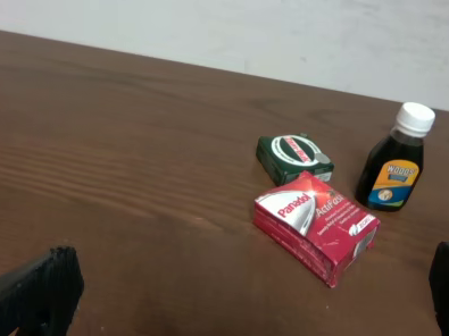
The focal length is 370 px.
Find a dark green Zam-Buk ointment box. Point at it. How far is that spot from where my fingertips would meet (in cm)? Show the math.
Where the fingertips would meet: pixel (244, 263), depth ≈ 9.5 cm
Dark green Zam-Buk ointment box: pixel (291, 156), depth ≈ 38.8 cm
Forward = object depth - fingertip depth = 38.8 - 9.5 = 29.3 cm
Right of the fingertips ≈ 4.7 cm
Down from the fingertips ≈ -0.9 cm
Distance = sqrt(forward^2 + right^2 + down^2) = sqrt(29.3^2 + 4.7^2 + (-0.9)^2) = 29.7 cm
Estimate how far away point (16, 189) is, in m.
0.329
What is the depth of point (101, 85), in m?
0.517
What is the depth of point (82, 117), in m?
0.444
